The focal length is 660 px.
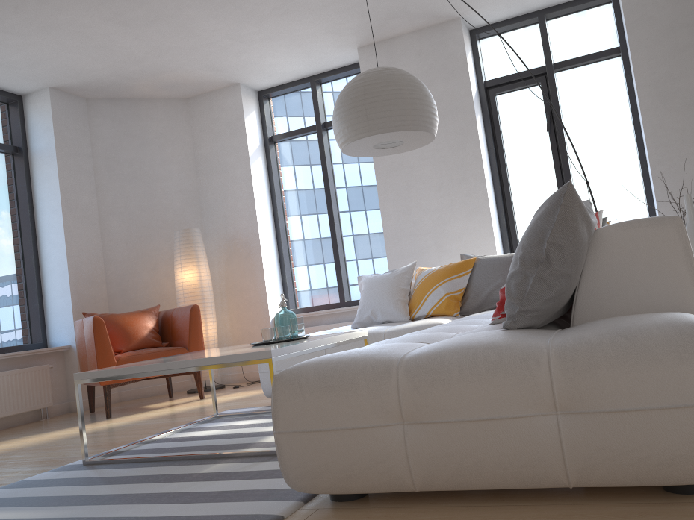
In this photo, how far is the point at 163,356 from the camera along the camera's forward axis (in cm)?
537

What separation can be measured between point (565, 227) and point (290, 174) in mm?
5257

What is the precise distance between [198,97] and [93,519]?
5473 millimetres

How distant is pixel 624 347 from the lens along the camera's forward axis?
161 cm

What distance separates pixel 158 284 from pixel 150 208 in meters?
0.77

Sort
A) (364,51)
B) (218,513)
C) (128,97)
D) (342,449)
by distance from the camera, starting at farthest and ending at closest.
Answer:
(128,97) → (364,51) → (218,513) → (342,449)

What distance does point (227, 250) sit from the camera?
6758 millimetres

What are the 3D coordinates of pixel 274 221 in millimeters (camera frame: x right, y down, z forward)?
(-757, -406, 6939)

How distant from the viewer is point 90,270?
6314 mm

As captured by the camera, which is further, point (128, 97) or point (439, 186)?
point (128, 97)

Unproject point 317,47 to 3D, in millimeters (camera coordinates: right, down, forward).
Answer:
(-274, -1957, 6094)

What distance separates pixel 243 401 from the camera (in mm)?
5002

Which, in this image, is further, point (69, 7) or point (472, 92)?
point (472, 92)

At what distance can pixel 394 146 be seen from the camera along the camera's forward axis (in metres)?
4.04

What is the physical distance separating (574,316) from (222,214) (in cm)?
511

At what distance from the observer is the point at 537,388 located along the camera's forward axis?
66.0 inches

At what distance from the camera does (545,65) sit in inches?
231

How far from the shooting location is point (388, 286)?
4.84 meters

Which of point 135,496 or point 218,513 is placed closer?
point 218,513

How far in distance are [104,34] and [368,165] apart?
267cm

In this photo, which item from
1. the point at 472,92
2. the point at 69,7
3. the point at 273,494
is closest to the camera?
the point at 273,494

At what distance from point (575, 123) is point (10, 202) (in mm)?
5208

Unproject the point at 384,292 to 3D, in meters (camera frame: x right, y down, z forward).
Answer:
(0.27, 0.23, 4.82)
